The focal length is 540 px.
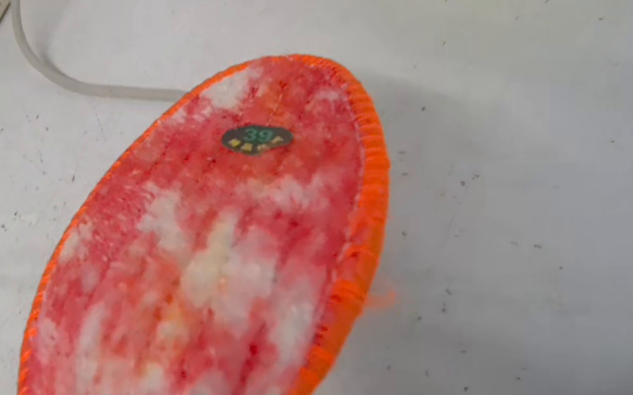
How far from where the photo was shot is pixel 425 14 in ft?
0.90

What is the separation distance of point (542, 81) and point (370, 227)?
0.17 m

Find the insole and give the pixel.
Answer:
(193,270)

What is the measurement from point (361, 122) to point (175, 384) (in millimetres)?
70

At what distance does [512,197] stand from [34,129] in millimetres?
218

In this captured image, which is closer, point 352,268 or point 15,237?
point 352,268

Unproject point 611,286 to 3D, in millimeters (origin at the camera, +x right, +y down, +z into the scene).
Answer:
(92, 28, 220)

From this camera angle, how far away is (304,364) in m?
0.09

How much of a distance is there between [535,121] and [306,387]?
0.19 metres

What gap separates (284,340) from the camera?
93 millimetres

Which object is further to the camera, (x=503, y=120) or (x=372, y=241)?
(x=503, y=120)

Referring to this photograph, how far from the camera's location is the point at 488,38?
266mm

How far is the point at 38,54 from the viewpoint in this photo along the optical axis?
28.1 centimetres

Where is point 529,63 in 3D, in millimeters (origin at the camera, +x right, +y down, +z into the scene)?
(80, -51, 260)

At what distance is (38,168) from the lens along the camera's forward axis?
0.815ft

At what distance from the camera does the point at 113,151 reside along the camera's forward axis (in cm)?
25.0

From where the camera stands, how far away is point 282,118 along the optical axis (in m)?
0.14
